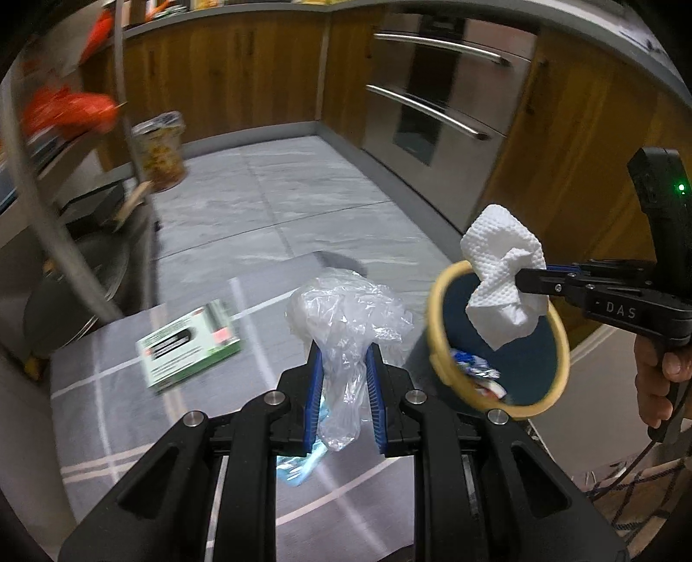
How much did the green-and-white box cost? The photo can't tell me what the box cost.
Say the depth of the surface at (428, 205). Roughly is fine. 79 cm or so.
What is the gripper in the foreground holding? crumpled clear plastic
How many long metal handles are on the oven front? two
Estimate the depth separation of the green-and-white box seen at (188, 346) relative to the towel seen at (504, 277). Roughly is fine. Estimated 10 cm.
